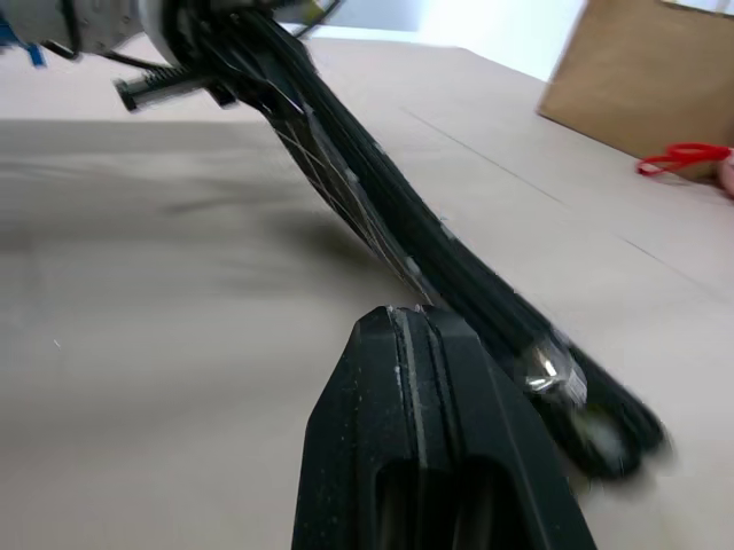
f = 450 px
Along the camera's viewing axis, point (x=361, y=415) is 6.1 cm out.
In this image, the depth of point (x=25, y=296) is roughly 20.7 cm.
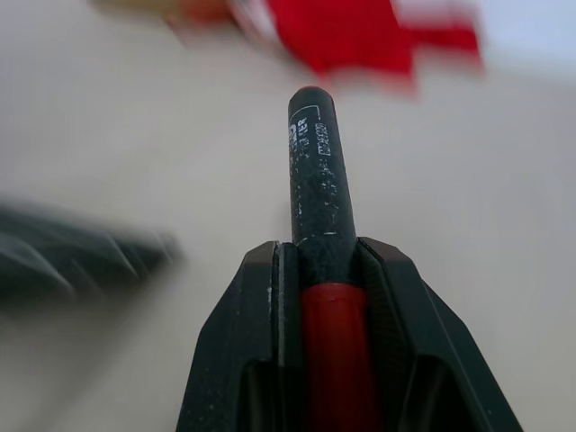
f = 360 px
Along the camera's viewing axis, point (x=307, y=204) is 9.8 cm out.
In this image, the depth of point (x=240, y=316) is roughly 6.3 cm.
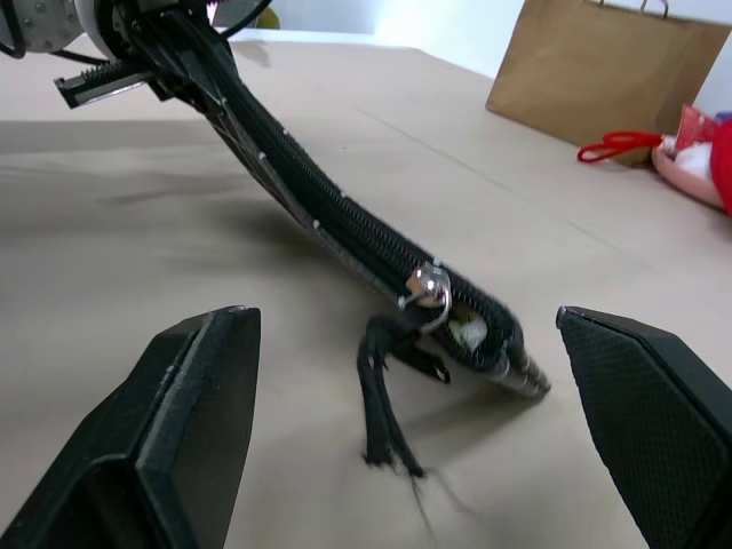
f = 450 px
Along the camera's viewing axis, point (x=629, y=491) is 7.5 cm out.
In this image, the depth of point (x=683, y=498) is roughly 6.2 cm.
